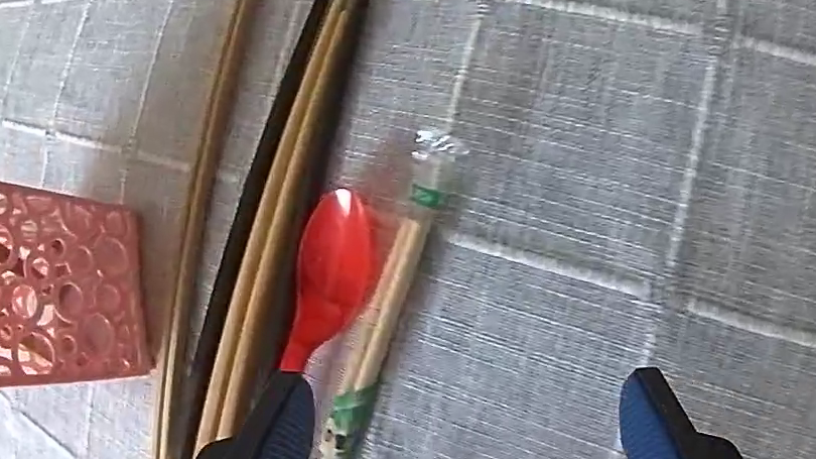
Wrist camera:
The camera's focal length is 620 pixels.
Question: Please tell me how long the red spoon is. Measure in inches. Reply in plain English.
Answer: Probably 2.0 in.

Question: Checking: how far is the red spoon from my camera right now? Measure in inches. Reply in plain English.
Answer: It's about 7.1 in away.

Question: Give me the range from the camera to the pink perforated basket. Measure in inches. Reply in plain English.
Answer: Roughly 6.3 in.

